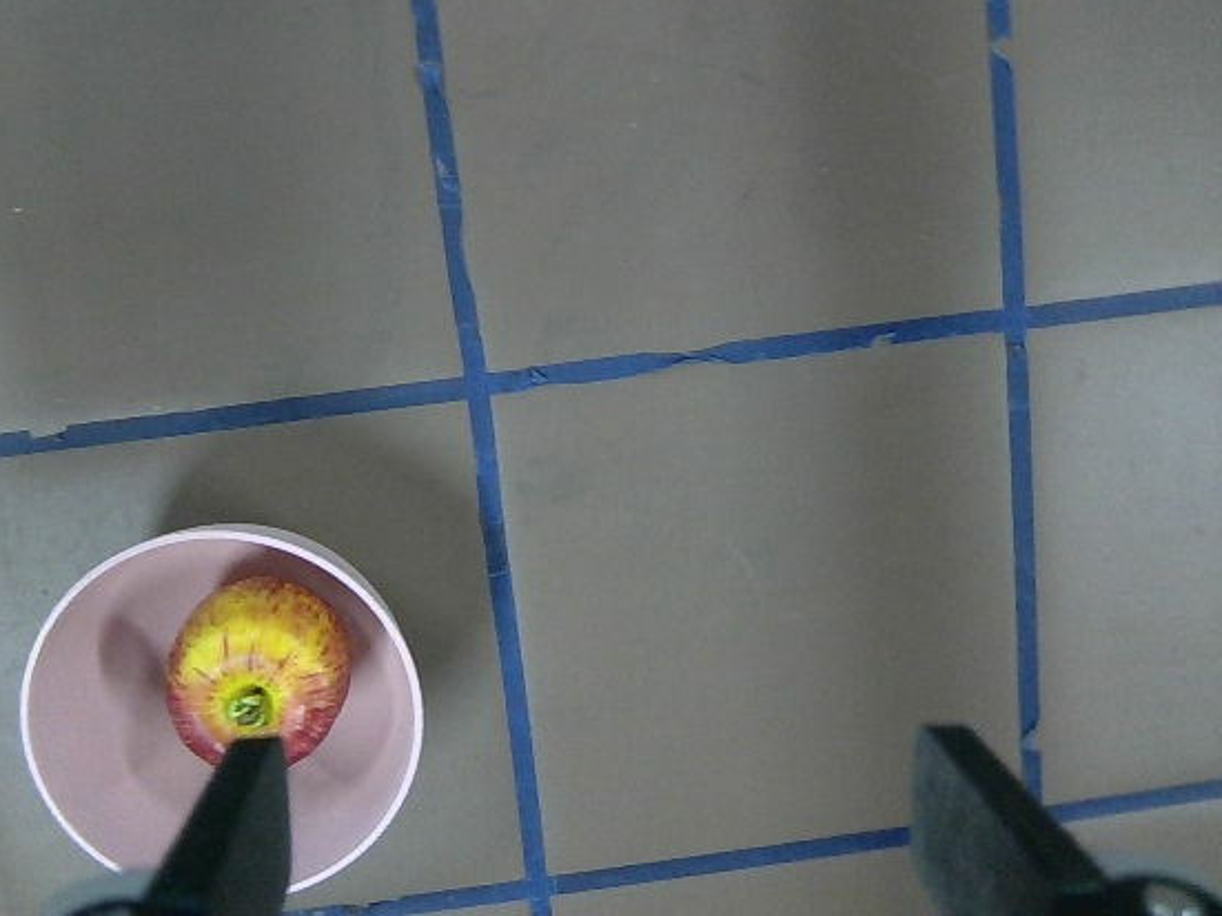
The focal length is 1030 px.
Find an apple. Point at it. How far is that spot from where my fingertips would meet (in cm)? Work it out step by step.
Where the fingertips would meet: pixel (595, 762), depth ≈ 16.0 cm
Apple: pixel (258, 662), depth ≈ 38.4 cm
Ahead = object depth - fingertip depth = 38.4 - 16.0 = 22.4 cm
Right of the fingertips ≈ -11.1 cm
Down from the fingertips ≈ 4.7 cm
Distance = sqrt(ahead^2 + right^2 + down^2) = sqrt(22.4^2 + (-11.1)^2 + 4.7^2) = 25.4 cm
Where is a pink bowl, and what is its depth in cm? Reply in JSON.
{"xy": [116, 772], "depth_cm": 41.7}
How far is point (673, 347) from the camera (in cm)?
43.9
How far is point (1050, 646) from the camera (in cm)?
46.9
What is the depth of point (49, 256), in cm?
42.1
